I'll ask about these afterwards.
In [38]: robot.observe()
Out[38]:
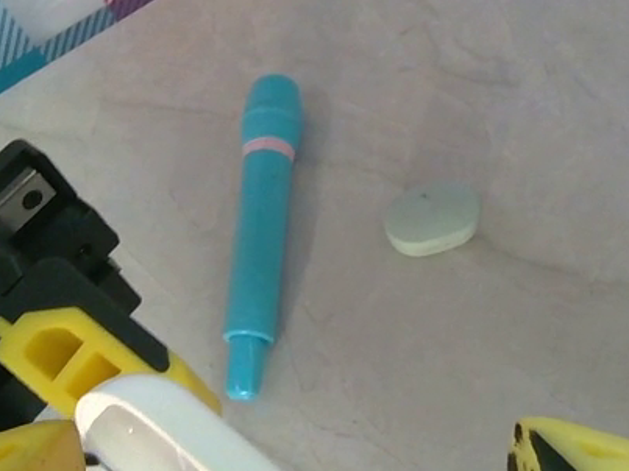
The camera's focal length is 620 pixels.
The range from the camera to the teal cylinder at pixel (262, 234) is 40 centimetres.
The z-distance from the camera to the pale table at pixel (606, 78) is 44 centimetres.
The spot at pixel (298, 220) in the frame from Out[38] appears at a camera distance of 43 centimetres.
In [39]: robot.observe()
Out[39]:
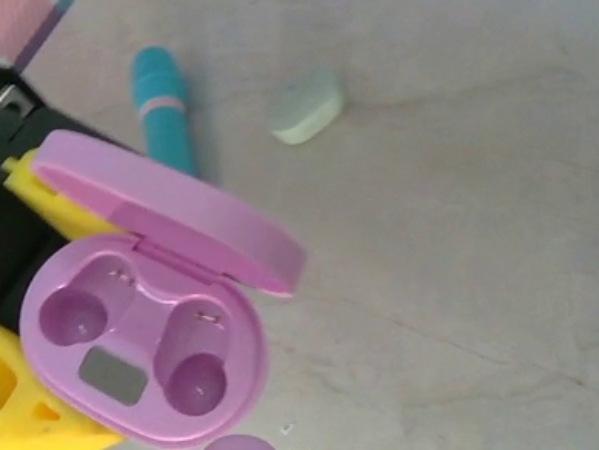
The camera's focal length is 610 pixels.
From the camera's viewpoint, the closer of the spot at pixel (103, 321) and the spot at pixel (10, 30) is the spot at pixel (103, 321).
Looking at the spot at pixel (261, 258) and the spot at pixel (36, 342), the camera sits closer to the spot at pixel (261, 258).
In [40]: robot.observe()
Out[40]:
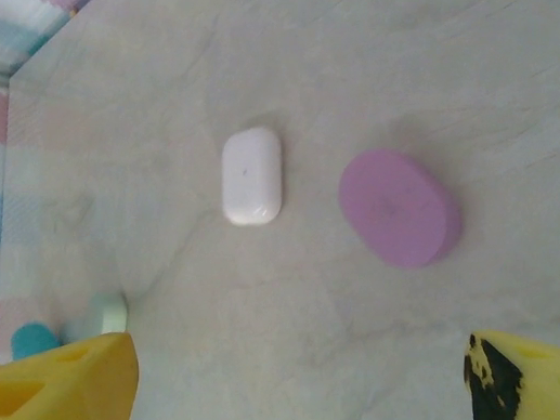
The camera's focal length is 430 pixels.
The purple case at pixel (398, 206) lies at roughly 18 centimetres from the camera.
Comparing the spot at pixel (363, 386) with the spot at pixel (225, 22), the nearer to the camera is the spot at pixel (363, 386).
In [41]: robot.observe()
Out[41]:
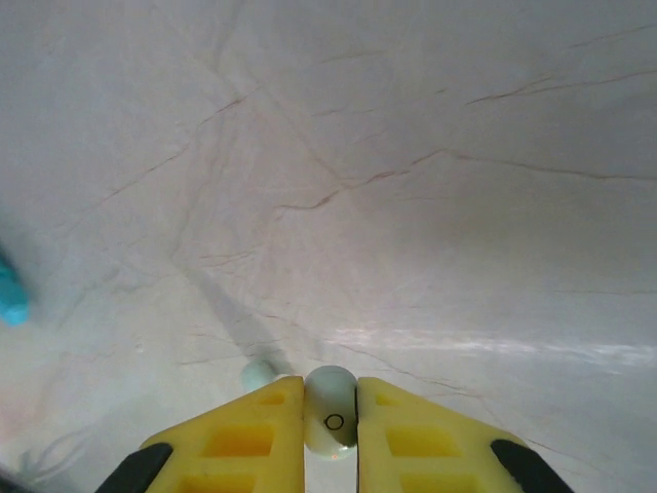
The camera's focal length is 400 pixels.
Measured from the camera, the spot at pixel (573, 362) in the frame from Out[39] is 31 centimetres away.
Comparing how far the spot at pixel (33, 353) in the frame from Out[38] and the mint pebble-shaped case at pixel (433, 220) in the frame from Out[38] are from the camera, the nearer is the spot at pixel (33, 353) in the frame from Out[38].
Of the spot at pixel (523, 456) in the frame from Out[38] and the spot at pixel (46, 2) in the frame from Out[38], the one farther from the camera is the spot at pixel (46, 2) in the frame from Out[38].
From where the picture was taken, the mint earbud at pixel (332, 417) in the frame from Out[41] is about 9 centimetres away.
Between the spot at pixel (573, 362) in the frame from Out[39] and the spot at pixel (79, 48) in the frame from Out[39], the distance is 55 centimetres.
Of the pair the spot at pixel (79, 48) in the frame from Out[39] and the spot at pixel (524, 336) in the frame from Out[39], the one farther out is the spot at pixel (79, 48) in the frame from Out[39].
